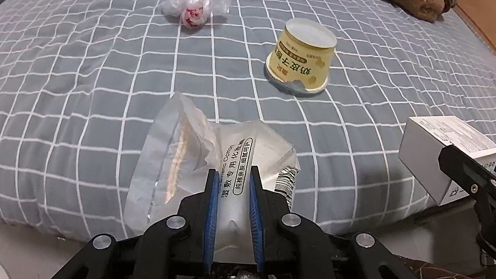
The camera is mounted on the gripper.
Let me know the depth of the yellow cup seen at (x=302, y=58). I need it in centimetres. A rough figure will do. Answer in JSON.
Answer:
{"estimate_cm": 25}
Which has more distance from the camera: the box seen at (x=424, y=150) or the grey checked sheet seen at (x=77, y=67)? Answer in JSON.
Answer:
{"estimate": "grey checked sheet"}
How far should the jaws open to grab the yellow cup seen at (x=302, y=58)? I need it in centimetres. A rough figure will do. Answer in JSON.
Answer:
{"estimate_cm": 7}
